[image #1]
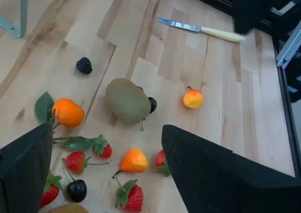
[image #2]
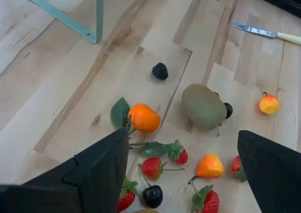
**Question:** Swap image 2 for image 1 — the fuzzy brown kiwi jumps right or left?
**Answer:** Left.

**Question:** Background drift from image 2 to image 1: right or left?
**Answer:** Left.

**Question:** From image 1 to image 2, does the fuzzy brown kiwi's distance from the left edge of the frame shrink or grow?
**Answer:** Grow.

